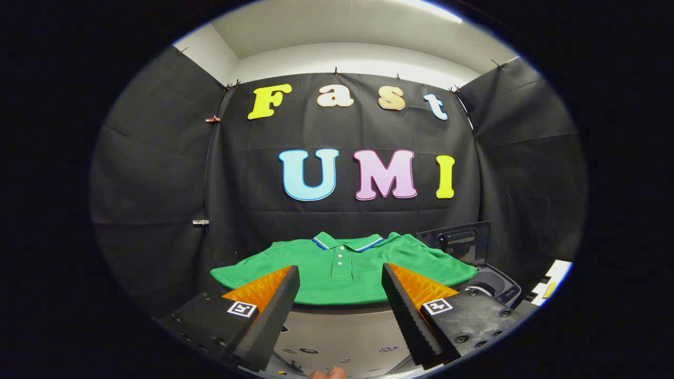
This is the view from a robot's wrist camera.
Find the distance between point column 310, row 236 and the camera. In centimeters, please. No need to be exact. Point column 310, row 236 appears at a camera distance of 91 cm.
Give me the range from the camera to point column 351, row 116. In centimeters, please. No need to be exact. In this image, the depth of point column 351, row 116 is roughly 92 cm.
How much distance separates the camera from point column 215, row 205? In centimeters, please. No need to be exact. The camera is separated from point column 215, row 205 by 83 cm.
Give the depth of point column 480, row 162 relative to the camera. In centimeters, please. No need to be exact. Point column 480, row 162 appears at a camera distance of 91 cm.
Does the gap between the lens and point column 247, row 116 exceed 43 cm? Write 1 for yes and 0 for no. 1
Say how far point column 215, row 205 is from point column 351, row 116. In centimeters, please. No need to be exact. The estimated distance from point column 351, row 116 to point column 215, row 205 is 102 cm.
